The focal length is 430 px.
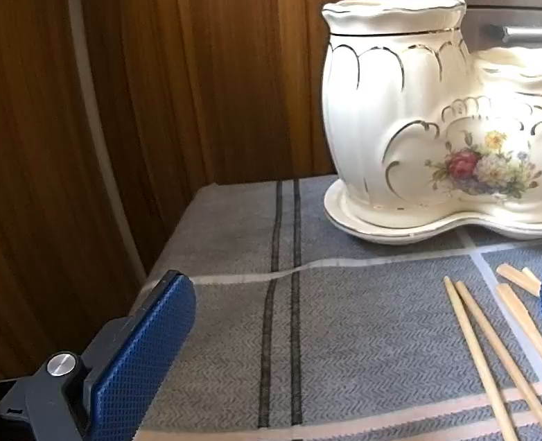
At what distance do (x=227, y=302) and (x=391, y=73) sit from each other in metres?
0.16

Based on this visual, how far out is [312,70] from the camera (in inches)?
19.23

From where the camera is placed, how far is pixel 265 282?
0.850 feet

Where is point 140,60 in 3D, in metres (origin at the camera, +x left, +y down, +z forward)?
(0.168, -0.186, 0.484)

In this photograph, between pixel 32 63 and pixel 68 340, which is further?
pixel 68 340

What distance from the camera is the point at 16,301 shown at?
32.8cm

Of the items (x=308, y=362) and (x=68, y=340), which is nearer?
(x=308, y=362)

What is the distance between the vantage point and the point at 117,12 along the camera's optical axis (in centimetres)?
45.3

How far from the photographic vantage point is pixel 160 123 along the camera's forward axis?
0.53 meters

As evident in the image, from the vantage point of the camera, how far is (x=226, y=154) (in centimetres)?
54.6

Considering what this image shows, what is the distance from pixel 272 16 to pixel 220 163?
19.8cm

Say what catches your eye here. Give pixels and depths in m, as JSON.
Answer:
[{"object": "cream ceramic holder", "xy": [452, 125], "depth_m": 0.208}, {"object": "wooden chopsticks", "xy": [499, 406], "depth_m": 0.151}]

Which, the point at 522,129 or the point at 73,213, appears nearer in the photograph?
the point at 522,129

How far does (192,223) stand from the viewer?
1.099 feet

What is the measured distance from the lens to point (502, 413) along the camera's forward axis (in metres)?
0.15

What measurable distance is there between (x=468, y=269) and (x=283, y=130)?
0.34 meters

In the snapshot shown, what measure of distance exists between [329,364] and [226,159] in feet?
1.28

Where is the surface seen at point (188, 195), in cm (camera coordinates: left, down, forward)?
(11.3, -3.1, 57.9)
